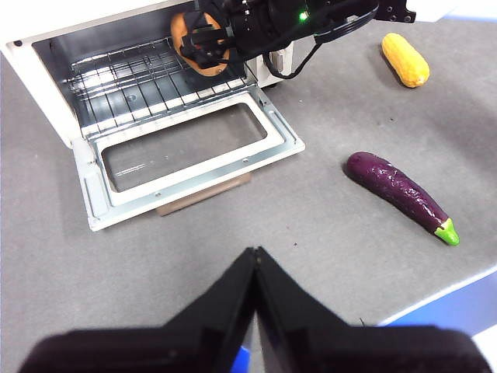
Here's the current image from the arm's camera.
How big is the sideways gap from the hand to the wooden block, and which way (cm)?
I need to move sideways to line up with the wooden block, and the move is 7.1cm left.

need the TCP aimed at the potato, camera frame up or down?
To be aimed dead at the potato, I should move in my camera view up.

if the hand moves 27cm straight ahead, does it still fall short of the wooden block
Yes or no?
yes

